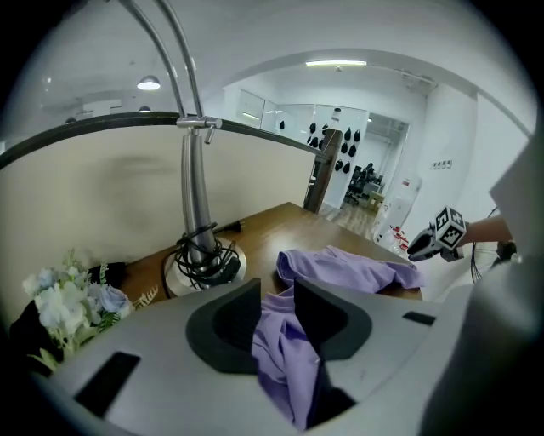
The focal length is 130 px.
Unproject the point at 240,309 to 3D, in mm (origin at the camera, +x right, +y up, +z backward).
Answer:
(-22, -59, -69)

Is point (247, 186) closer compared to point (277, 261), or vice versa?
point (277, 261)

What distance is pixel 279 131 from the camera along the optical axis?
10.927 ft

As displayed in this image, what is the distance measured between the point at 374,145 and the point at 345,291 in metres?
4.416

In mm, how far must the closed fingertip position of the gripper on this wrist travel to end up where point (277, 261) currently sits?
157

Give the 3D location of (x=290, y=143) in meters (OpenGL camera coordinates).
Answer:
(0.061, 0.280, -0.452)

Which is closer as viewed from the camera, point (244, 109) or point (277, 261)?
point (277, 261)

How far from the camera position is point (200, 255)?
172mm

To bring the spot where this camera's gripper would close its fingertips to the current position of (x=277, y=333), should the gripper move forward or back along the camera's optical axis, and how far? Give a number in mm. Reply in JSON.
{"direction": "forward", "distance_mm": 33}

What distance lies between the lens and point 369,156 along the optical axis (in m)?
3.017

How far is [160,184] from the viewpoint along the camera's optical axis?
18.8cm

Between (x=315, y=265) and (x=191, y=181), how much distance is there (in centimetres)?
25.7

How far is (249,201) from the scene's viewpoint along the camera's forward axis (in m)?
0.403

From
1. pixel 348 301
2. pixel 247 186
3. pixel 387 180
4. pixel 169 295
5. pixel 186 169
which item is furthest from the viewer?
pixel 387 180

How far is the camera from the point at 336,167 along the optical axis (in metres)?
2.736

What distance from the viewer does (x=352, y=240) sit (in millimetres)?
414

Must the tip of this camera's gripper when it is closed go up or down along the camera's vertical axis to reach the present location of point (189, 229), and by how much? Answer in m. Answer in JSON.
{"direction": "up", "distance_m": 0.036}

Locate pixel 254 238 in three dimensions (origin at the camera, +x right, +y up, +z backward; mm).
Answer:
(-53, -61, -338)

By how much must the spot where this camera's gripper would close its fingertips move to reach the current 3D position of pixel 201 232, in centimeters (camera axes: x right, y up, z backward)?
(-10.6, 3.1, -4.7)

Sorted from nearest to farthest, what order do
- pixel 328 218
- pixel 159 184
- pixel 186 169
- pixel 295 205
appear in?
1. pixel 186 169
2. pixel 159 184
3. pixel 295 205
4. pixel 328 218

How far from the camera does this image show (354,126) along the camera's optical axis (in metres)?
2.192

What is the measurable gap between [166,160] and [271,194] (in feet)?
1.164

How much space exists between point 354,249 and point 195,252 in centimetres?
42.6

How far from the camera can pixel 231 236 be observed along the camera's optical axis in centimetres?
32.8

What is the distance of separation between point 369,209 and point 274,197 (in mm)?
4240

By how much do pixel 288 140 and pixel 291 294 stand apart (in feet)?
1.603

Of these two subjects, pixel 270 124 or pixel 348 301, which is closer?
pixel 348 301
